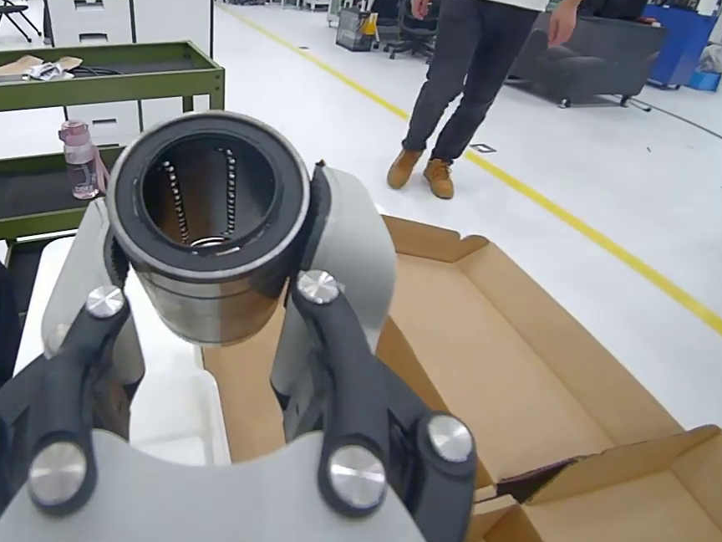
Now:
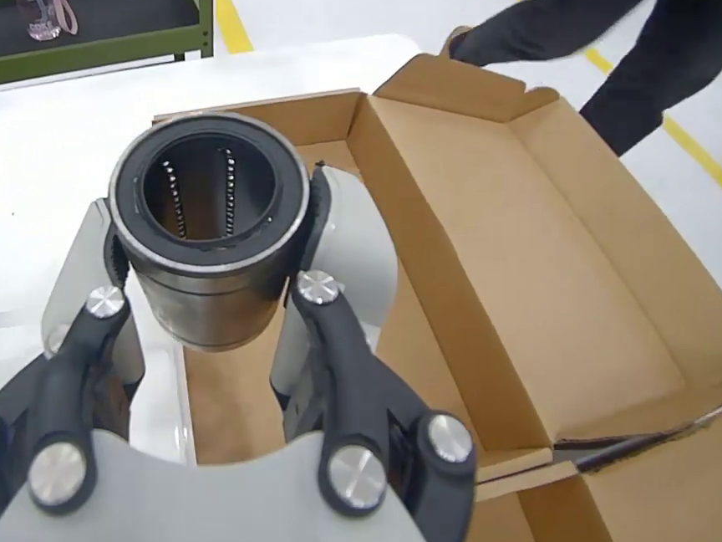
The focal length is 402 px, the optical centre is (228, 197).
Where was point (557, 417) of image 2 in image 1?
[500, 467]
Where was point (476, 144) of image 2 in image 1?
[429, 277]
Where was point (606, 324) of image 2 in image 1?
[540, 407]
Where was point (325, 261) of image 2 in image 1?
moved
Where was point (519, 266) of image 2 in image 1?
[464, 361]
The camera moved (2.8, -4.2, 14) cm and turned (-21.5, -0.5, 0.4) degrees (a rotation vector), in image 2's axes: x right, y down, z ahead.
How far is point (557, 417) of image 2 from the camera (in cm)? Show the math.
Same point in image 1: (500, 467)
Lens distortion: too large to triangulate
Depth ~ 22.6 cm
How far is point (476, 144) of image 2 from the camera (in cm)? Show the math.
Same point in image 1: (429, 277)
Lens distortion: too large to triangulate
Depth ~ 39.4 cm
